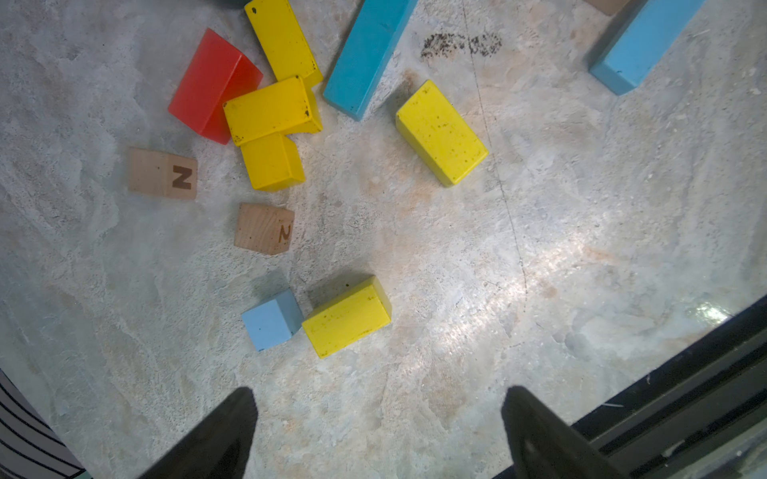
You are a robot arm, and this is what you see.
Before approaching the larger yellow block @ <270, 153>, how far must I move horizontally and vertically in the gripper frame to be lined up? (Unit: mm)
It's 73 millimetres left and 56 millimetres up in the gripper's frame.
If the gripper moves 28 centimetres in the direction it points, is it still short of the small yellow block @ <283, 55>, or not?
no
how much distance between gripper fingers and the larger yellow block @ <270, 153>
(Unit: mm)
Looks like 154 millimetres.
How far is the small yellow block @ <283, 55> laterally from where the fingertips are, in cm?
Best guess: 7 centimetres left.
